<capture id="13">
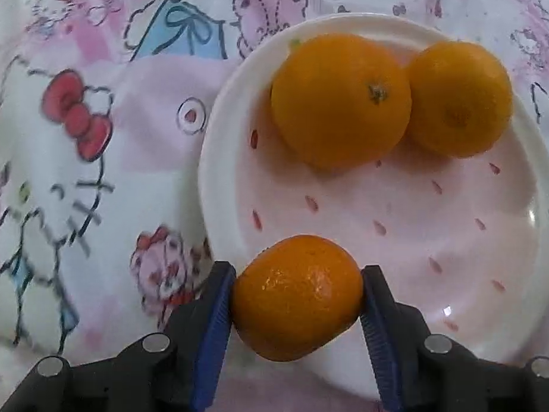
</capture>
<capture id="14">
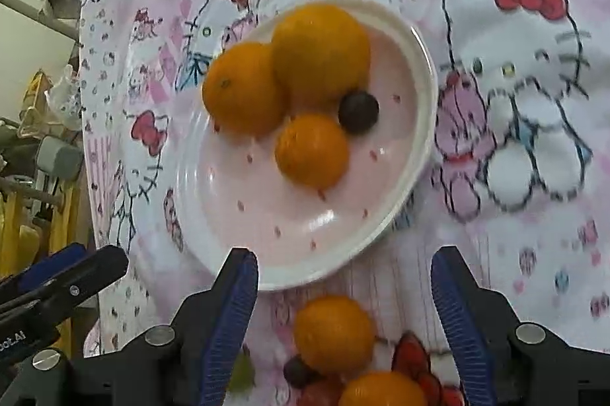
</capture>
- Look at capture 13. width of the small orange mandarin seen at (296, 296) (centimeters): 4
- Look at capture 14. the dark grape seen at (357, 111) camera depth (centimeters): 24
